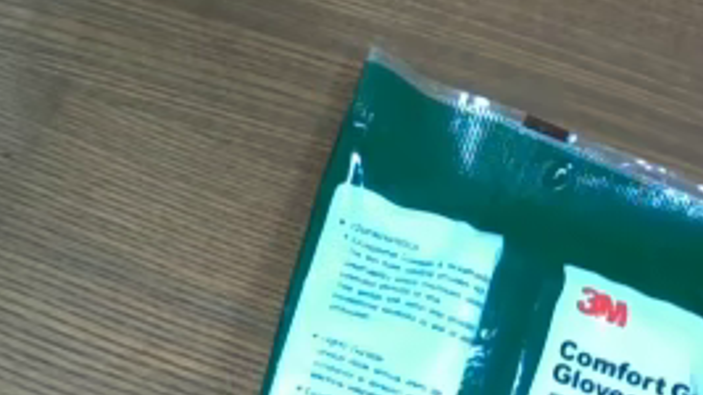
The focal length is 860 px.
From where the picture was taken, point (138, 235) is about 244 millimeters away.
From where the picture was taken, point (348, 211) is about 252 millimeters away.
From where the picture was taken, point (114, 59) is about 253 millimeters away.
